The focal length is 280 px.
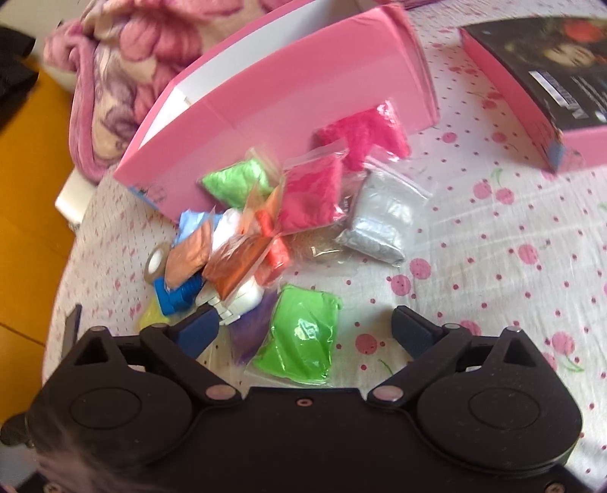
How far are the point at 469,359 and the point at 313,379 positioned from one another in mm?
86

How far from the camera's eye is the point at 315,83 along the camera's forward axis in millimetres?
167

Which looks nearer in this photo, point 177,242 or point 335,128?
point 335,128

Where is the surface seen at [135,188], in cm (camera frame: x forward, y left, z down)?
(23.7, 16.6, -5.6)

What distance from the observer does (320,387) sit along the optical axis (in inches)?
5.62

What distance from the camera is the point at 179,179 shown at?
0.234 metres

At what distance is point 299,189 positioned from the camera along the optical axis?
0.543 feet

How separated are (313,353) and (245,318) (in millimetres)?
63

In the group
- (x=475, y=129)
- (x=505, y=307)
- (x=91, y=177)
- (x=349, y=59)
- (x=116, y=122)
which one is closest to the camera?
(x=505, y=307)

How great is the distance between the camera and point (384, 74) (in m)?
0.160

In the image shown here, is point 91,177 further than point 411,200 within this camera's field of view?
Yes

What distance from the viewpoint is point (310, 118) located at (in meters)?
0.191

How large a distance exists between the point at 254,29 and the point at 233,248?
0.957 feet

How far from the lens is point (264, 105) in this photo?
0.589 feet

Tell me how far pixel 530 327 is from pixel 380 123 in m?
0.161

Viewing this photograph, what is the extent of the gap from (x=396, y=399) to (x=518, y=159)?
0.178 metres

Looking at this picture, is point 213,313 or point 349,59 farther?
point 349,59

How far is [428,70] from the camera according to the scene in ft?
0.516

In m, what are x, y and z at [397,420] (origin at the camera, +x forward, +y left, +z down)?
(0.048, -0.019, 0.036)

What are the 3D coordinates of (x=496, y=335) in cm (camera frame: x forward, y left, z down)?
(10.8, -9.2, 4.3)

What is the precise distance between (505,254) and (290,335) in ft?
0.413

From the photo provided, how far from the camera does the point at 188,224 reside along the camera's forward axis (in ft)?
0.795

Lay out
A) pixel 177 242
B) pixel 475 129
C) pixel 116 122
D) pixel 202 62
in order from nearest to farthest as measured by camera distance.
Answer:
pixel 475 129 < pixel 177 242 < pixel 202 62 < pixel 116 122
